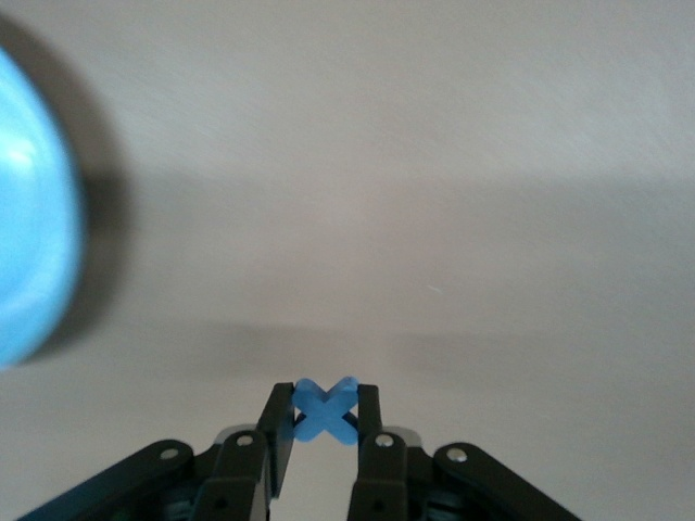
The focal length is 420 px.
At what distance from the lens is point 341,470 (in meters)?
0.253

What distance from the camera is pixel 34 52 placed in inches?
8.16

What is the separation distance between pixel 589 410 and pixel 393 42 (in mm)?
220

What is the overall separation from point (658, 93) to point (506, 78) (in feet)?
0.229

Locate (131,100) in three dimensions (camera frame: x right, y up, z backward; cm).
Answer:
(-11.0, 8.3, -21.0)

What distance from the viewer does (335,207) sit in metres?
0.216

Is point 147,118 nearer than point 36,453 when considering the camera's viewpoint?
Yes

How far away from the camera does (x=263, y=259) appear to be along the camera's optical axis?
22.5cm

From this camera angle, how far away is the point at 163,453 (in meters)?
0.109

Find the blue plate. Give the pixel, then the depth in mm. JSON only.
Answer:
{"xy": [27, 217], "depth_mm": 221}

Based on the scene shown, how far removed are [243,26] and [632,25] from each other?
0.584 feet

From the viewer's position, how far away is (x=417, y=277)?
22.2 cm

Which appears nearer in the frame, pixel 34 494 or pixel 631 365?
pixel 631 365

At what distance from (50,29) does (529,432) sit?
32.8 cm

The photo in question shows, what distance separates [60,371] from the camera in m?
0.250

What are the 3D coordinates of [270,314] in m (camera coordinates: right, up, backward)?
(-0.044, -0.027, -0.232)

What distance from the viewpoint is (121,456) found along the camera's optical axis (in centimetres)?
26.1

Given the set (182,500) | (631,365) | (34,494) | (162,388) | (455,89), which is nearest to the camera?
(182,500)
